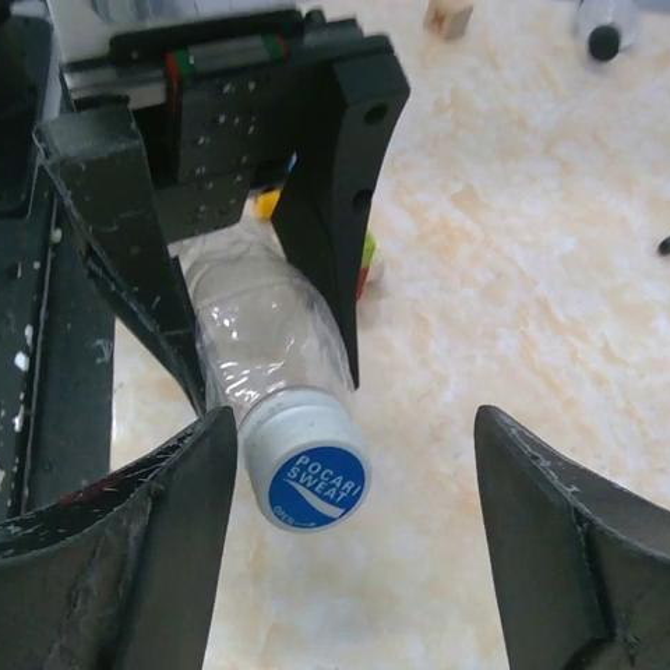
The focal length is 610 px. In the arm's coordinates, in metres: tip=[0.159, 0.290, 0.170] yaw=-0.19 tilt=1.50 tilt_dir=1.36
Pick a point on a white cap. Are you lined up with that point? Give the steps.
White cap: at (300, 433)
Going straight down, the gripper lands at: (354, 427)
Gap right in the picture ≈ -0.013 m
Gap up in the picture ≈ -0.005 m
Picture right, in the arm's axes = (cos(yaw), sin(yaw)) = (cos(-0.19), sin(-0.19)) = (0.982, -0.189)
Picture up, in the arm's axes = (-sin(yaw), cos(yaw)) = (0.189, 0.982)
Move = gap right × picture right + gap up × picture up = -0.013 × (0.982, -0.189) + (-0.005) × (0.189, 0.982) = (-0.014, -0.002) m
Goal = tip + move = (0.159, 0.290) + (-0.014, -0.002) = (0.145, 0.288) m
Distance to move = √((-0.014)² + (-0.002)²) = 0.014 m
Lined up (within 0.02 m)? 0.014 < 0.02, so yes
